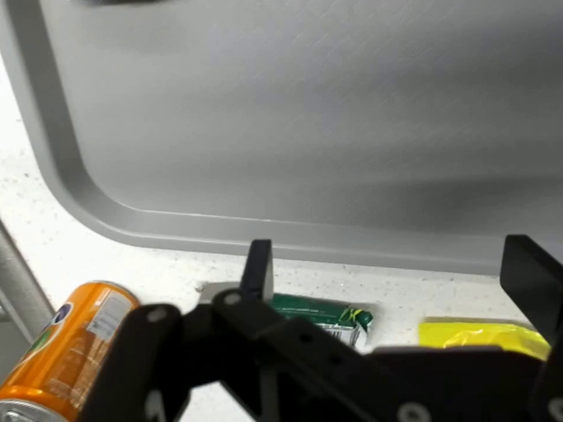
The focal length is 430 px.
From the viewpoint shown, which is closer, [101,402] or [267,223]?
[101,402]

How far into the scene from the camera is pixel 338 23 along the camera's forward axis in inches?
8.59

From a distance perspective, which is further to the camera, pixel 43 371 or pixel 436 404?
pixel 43 371

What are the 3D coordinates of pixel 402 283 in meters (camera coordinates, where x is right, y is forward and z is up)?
(0.089, 0.311, -0.054)

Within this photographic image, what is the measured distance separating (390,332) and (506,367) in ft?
0.864

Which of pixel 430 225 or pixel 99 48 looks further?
pixel 430 225

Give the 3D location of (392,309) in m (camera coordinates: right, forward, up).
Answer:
(0.086, 0.325, -0.076)

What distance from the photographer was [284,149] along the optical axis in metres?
0.262

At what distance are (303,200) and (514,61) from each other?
0.143 m

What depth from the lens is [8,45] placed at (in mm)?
233

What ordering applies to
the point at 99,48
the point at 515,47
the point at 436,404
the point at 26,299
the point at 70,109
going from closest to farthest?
the point at 436,404
the point at 515,47
the point at 99,48
the point at 70,109
the point at 26,299

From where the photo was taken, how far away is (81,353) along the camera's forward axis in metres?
0.292

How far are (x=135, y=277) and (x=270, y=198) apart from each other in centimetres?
13.3

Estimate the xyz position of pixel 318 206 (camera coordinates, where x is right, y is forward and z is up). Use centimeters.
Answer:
(2.4, 28.0, 0.3)

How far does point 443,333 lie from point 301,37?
235 millimetres

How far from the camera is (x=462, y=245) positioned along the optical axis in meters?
0.277

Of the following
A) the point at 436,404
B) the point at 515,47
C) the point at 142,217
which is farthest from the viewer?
the point at 142,217

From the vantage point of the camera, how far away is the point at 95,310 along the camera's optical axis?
318 mm

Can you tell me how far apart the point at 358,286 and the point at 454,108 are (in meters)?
0.147

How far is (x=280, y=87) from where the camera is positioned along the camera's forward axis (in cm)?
24.1

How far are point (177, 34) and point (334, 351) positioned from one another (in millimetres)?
204

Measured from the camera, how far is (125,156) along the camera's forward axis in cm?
28.0

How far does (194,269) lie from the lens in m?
0.328
